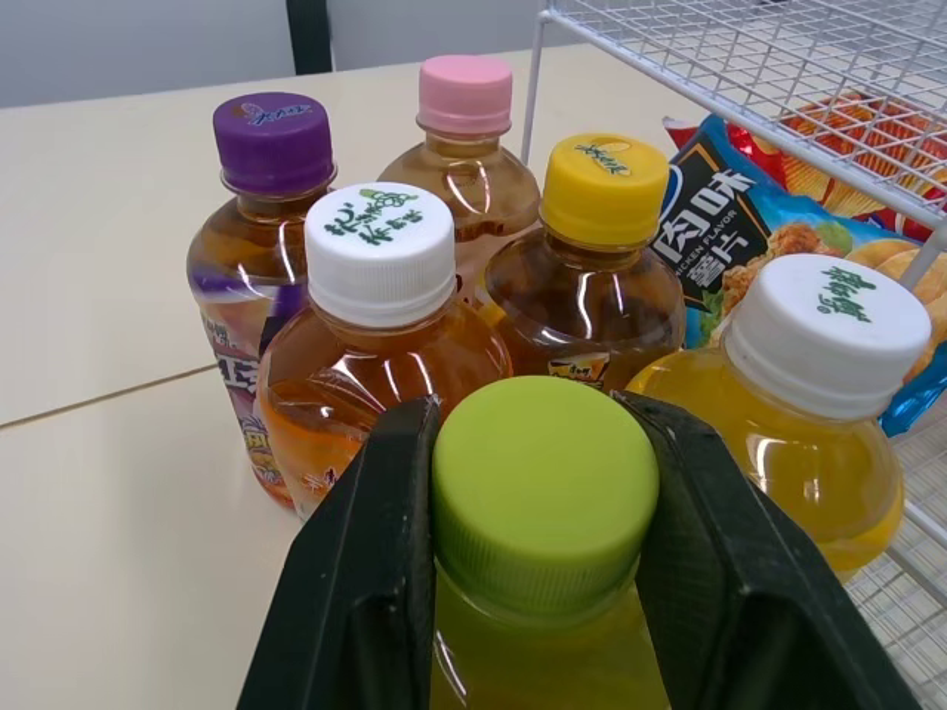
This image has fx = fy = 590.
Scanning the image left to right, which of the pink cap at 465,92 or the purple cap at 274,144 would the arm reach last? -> The pink cap.
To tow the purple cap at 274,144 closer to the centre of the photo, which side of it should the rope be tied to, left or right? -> Right.
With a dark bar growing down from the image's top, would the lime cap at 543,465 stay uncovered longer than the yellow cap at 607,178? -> Yes.
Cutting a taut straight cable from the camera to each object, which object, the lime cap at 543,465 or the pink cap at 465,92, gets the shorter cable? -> The lime cap.
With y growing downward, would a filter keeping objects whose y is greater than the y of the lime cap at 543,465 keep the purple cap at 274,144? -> No.
